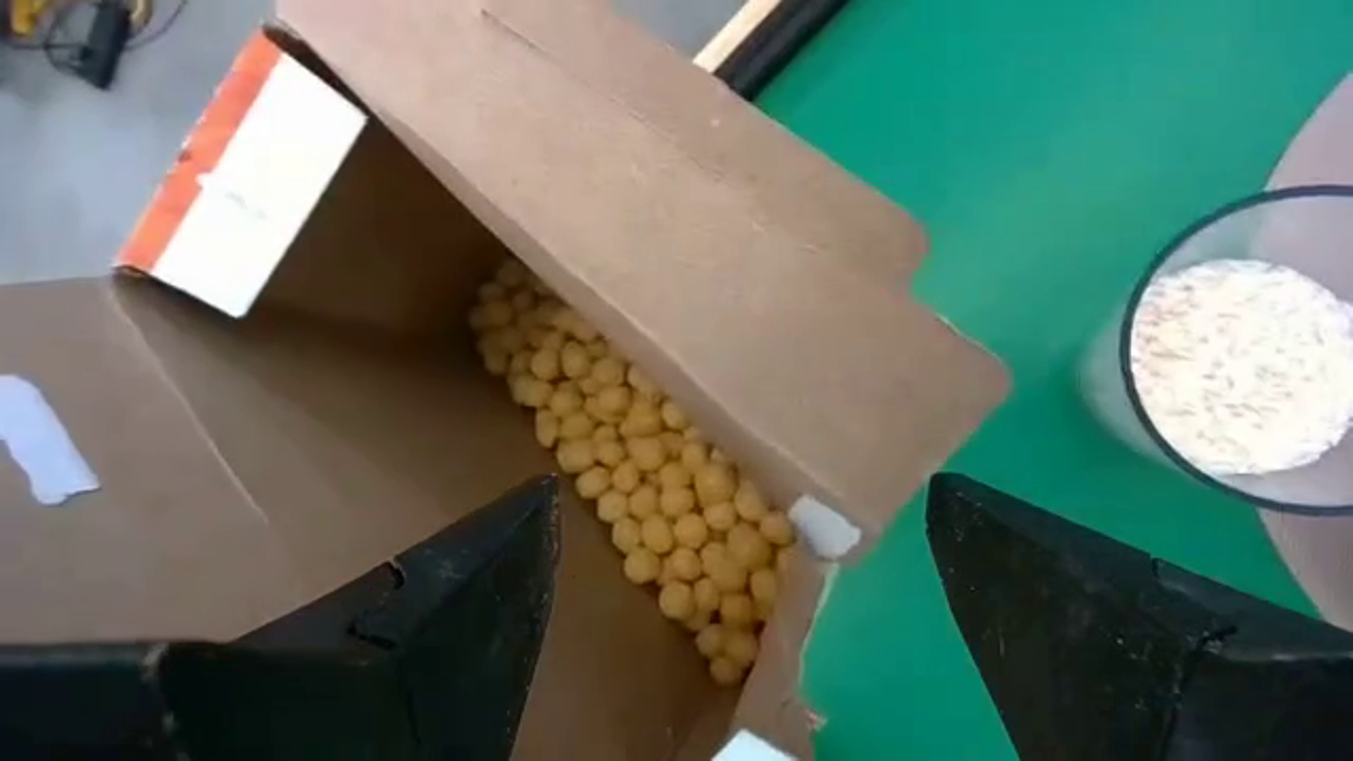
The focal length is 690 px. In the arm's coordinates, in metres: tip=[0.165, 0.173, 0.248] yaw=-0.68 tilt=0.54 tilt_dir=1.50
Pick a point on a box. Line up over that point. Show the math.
Box: at (280, 430)
Spot straight below the gripper: (868, 466)
Offset right in the image: about -0.111 m
Offset up in the image: about 0.013 m
Image right, in the arm's axes = (cos(yaw), sin(yaw)) = (cos(-0.68), sin(-0.68)) = (0.778, -0.629)
Image up, in the arm's axes = (-sin(yaw), cos(yaw)) = (0.629, 0.778)
Move = offset right * image right + offset up * image up = -0.111 * (0.778, -0.629) + 0.013 * (0.629, 0.778) = (-0.078, 0.080) m
Goal = tip + move = (0.165, 0.173) + (-0.078, 0.080) = (0.087, 0.253) m
Length of the move = sqrt((-0.078)^2 + 0.080^2) = 0.112 m
Already lined up (within 0.02 m)? 0.112 >= 0.02, so no
